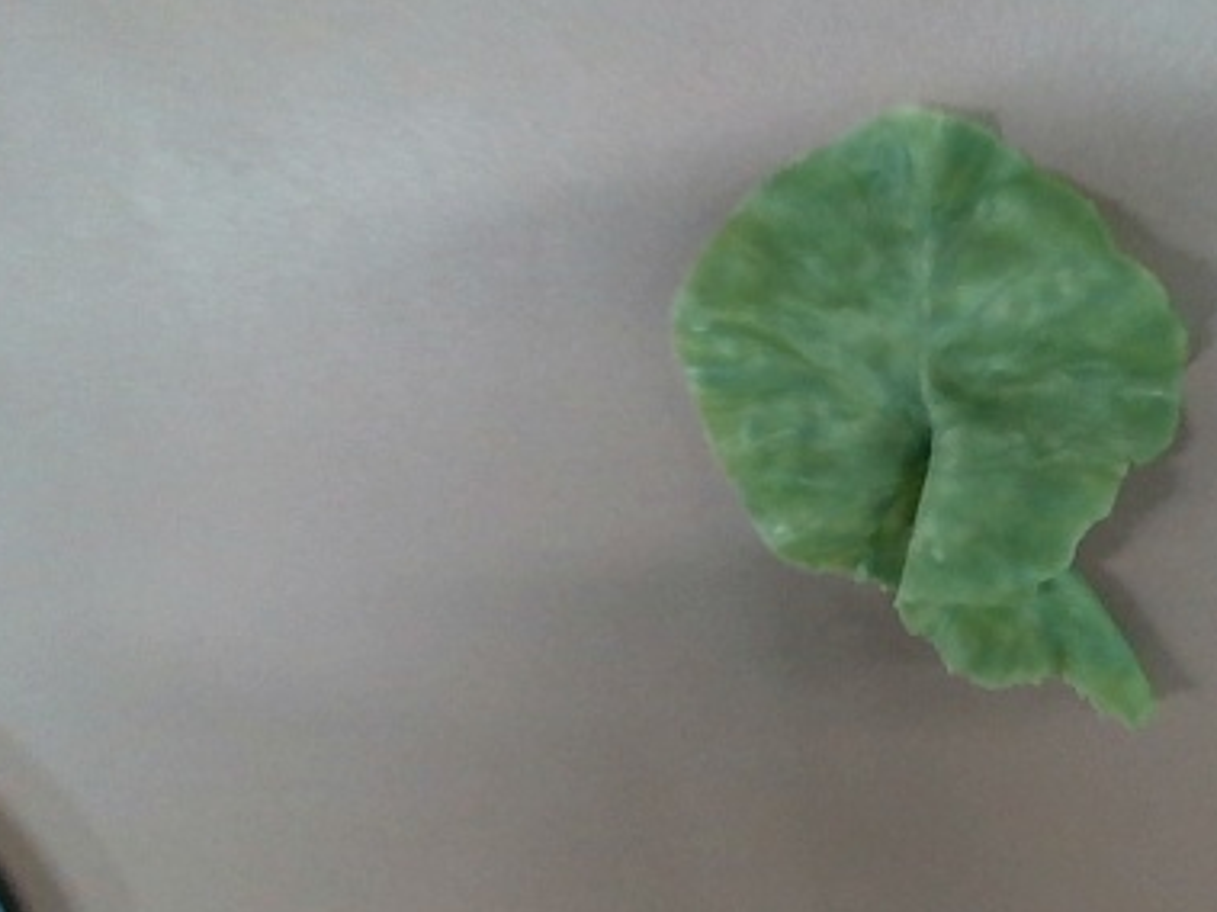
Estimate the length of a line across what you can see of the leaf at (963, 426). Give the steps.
Actual size ~ 9.9 cm
Opposite edges: (864, 577), (1099, 220)
Size in the image = sqrt((1099 - 864)**2 + (577 - 220)**2) = 427 px
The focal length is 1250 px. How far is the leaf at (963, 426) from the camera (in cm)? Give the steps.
Depth = focal length * actual size / size in the image = 1250 * 9.9 / 427 = 29.0 cm
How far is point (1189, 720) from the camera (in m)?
0.300
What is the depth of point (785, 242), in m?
0.286
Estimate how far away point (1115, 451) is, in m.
0.277
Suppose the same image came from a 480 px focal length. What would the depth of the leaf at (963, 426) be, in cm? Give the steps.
Depth = focal length * actual size / size in the image = 480 * 9.9 / 427 = 11.1 cm
